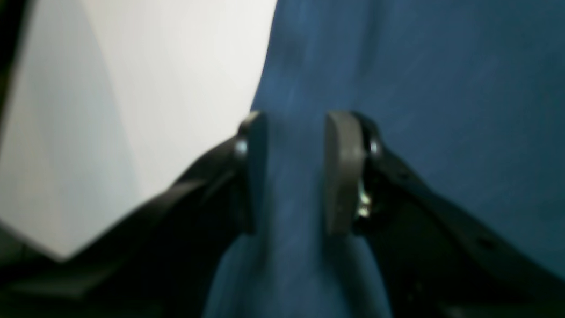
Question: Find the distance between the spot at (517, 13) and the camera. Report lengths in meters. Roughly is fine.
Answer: 0.12 m

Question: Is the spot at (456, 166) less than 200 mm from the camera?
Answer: yes

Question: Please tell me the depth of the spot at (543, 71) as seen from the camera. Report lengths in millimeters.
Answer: 120 mm

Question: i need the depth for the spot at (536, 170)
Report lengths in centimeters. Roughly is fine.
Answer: 12 cm

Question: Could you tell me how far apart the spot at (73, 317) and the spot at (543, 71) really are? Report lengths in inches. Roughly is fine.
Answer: 7 in

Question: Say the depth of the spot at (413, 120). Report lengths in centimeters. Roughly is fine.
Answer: 14 cm

